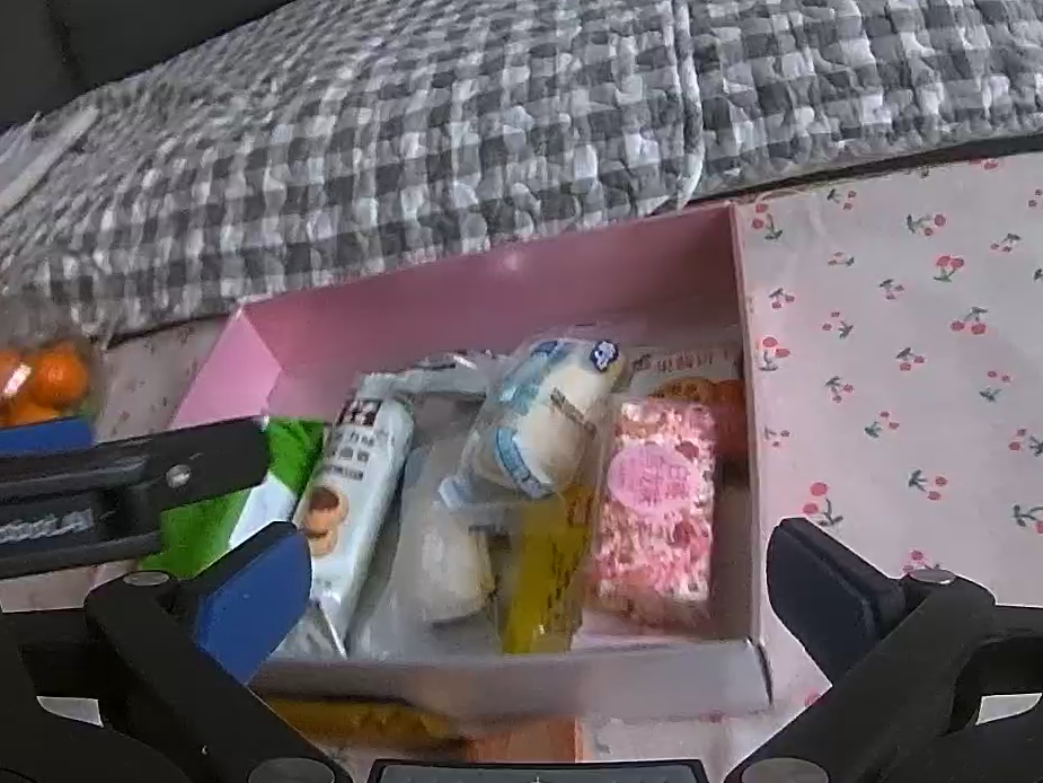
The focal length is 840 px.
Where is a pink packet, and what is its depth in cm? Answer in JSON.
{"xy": [651, 510], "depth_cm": 23.5}
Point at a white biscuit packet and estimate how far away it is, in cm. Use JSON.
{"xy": [358, 499], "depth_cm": 30.8}
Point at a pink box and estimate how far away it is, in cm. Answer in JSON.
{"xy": [335, 328], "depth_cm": 40.7}
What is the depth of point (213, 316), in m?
0.48
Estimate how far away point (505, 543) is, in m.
0.27
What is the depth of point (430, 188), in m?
0.43
